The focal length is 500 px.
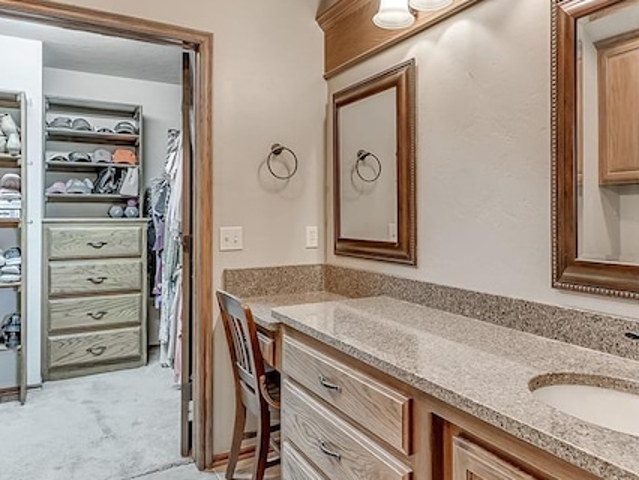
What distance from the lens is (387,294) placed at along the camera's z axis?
7.51 feet

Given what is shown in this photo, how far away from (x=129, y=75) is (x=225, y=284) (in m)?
2.92

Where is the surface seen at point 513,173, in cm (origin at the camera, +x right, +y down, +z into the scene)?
(64, -22, 160)

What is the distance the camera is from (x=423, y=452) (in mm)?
1235

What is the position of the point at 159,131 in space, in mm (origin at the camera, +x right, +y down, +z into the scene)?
(-1488, -1030, 4790)

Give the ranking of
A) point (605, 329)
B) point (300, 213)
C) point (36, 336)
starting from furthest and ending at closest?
point (36, 336) → point (300, 213) → point (605, 329)

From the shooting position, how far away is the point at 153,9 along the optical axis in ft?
7.63

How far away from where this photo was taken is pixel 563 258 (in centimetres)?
144

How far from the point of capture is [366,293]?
2.44 meters

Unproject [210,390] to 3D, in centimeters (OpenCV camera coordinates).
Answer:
(-52, 73, 259)

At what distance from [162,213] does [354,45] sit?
255 centimetres

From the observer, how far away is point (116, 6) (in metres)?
2.25

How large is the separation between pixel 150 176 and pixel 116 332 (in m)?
1.43

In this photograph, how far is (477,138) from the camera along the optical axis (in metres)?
1.74

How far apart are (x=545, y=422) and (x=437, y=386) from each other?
0.26 meters

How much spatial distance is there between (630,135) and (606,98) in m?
0.13

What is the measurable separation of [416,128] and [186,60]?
1293mm

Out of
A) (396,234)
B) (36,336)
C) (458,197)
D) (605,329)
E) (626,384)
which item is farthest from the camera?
(36,336)

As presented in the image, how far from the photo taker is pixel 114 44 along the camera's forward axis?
3.77 m

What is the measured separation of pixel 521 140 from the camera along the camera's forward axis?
1.56m

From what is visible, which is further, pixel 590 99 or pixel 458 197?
pixel 458 197
